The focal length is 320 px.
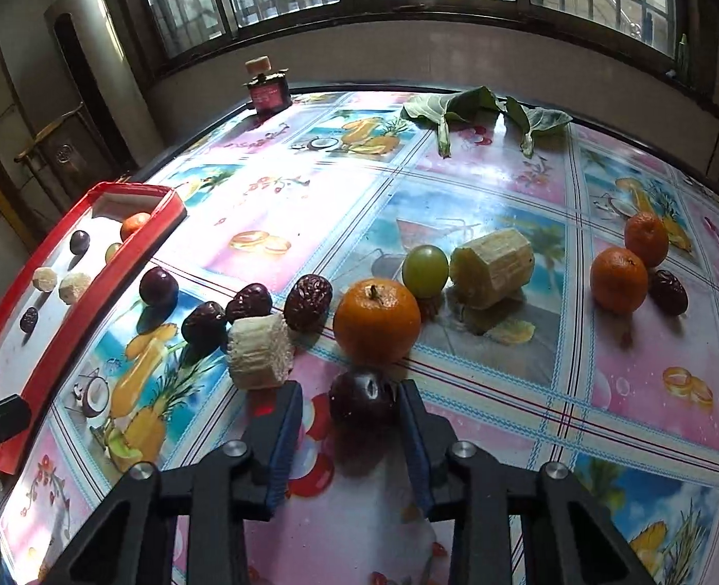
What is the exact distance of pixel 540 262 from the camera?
164mm

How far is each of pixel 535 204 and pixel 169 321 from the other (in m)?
0.261

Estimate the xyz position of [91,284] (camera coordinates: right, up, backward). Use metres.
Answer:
(-0.197, 0.009, -0.172)

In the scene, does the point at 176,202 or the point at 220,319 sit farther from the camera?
the point at 176,202

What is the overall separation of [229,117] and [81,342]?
0.418 m

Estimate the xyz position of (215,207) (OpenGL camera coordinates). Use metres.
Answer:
(-0.124, 0.075, -0.250)

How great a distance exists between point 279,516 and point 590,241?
235mm

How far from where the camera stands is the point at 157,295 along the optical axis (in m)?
0.171

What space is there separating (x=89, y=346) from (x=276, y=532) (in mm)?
199

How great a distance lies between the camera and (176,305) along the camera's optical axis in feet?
0.601

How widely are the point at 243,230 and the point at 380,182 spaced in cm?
10.9

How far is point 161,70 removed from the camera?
124.4 cm

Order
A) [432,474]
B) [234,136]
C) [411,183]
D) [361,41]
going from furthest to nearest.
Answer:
[361,41] → [234,136] → [411,183] → [432,474]

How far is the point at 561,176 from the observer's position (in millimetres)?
217

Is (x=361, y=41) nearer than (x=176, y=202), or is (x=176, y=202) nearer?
(x=176, y=202)

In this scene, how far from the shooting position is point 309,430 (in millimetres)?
123

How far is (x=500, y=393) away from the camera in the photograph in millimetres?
122

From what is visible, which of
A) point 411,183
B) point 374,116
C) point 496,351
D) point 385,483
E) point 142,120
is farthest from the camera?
point 142,120

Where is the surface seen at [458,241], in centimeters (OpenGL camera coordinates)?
(5.9, 3.1, -18.2)

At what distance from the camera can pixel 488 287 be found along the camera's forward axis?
13.5 cm

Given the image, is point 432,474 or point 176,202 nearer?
point 432,474

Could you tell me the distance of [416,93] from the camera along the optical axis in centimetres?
38.0

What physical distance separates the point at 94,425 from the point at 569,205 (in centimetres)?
36.0
